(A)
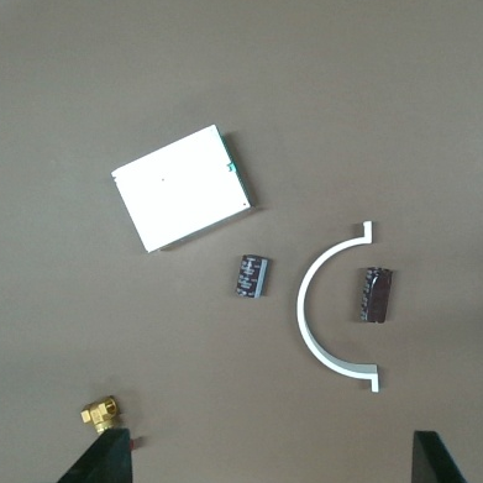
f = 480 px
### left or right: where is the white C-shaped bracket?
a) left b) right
b

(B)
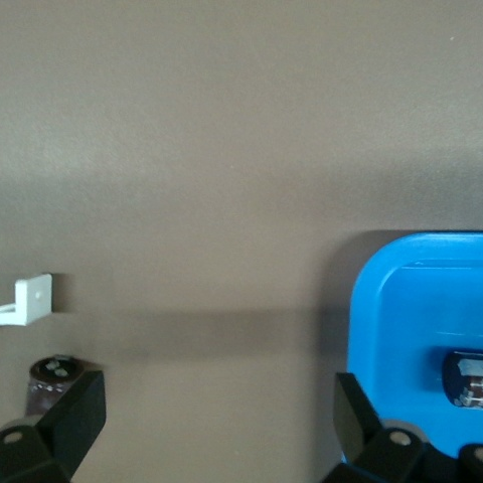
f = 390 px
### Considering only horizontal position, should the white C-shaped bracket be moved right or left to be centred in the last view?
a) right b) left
a

